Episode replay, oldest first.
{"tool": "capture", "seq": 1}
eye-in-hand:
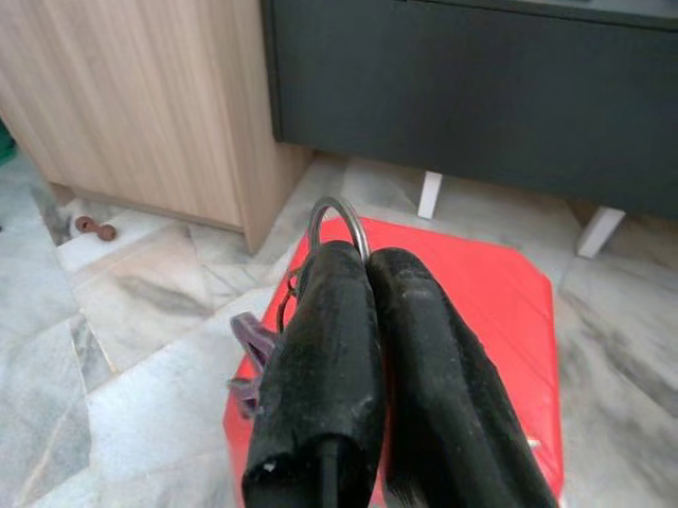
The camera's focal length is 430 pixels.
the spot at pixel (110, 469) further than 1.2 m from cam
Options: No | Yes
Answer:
No
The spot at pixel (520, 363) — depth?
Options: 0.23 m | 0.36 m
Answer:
0.36 m
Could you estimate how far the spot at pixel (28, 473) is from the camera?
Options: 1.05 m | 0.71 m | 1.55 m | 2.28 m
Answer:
0.71 m
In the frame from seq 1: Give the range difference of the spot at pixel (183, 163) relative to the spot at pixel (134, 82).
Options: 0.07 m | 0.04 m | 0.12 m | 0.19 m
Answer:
0.12 m
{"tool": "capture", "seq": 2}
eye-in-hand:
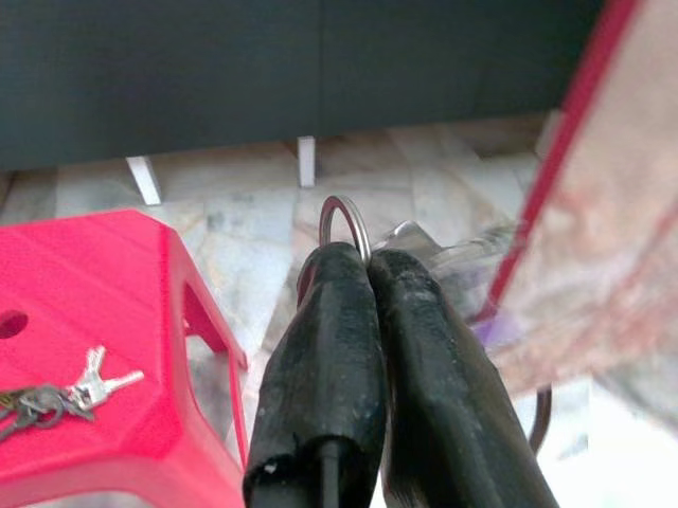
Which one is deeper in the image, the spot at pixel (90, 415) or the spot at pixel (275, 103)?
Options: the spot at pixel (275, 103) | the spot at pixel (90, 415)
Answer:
the spot at pixel (275, 103)
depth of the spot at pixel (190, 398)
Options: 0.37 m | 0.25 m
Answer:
0.37 m
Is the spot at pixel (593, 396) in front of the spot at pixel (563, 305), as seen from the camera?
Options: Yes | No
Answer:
No
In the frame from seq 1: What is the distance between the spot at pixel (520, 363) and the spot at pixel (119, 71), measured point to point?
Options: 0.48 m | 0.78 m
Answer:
0.78 m
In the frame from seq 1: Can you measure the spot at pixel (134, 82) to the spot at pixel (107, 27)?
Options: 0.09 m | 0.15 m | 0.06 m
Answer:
0.09 m
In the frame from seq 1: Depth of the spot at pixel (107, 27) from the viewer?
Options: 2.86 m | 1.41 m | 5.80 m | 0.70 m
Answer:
0.70 m
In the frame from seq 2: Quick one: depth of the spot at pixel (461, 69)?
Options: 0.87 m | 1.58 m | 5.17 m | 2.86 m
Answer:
0.87 m
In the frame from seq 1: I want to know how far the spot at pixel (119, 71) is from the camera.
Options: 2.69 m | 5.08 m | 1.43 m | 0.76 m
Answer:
0.76 m
